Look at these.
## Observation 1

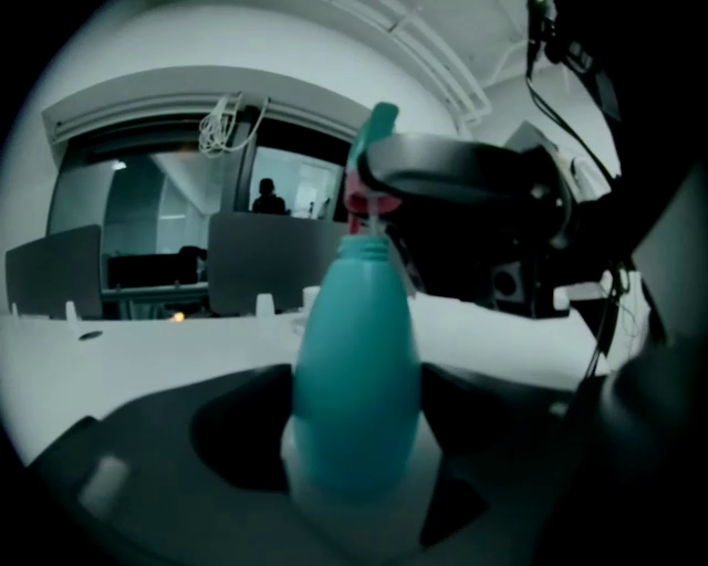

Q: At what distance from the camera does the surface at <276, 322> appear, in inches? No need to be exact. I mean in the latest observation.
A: 14 inches
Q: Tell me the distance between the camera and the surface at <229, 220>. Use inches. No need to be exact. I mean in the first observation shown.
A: 12 inches
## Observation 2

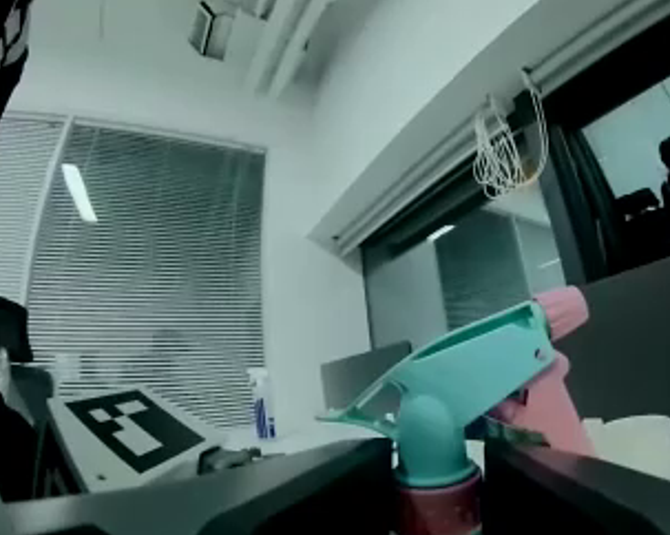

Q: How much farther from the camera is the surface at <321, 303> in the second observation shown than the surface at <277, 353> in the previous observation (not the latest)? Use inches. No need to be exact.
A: 67 inches
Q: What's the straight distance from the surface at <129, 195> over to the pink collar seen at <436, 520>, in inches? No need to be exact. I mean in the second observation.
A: 80 inches
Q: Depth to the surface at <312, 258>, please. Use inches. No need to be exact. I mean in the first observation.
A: 17 inches
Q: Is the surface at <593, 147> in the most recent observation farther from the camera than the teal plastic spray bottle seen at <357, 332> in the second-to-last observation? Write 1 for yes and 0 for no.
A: 1
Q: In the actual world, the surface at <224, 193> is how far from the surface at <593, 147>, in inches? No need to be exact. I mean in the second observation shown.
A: 71 inches
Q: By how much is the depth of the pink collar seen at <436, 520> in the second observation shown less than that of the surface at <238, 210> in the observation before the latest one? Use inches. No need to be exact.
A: 22 inches
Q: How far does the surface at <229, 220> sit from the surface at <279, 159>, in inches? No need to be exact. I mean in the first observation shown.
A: 33 inches
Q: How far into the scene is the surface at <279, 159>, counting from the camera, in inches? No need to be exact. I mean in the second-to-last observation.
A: 33 inches
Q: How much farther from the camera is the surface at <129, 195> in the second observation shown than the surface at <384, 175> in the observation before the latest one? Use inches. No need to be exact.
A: 66 inches
